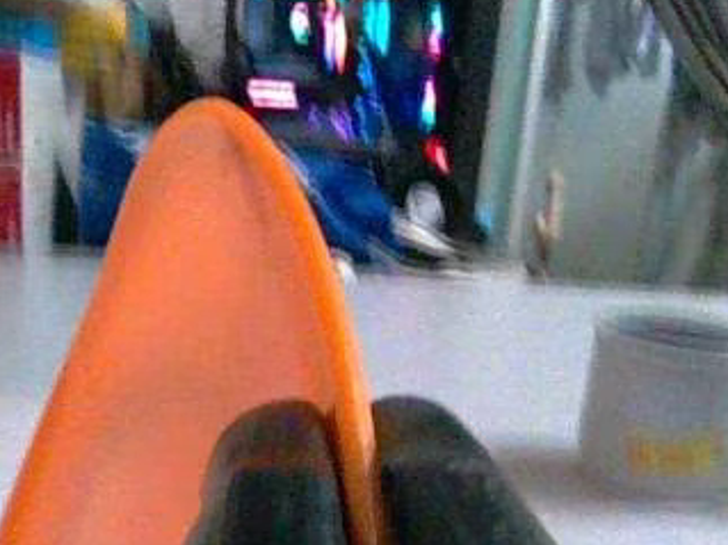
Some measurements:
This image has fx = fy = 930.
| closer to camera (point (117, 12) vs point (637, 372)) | Point (637, 372) |
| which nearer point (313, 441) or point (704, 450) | Point (313, 441) |
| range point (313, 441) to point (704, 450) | 40.8 cm |
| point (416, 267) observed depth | 110.2 cm |
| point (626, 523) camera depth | 44.3 cm |
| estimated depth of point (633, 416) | 46.0 cm |
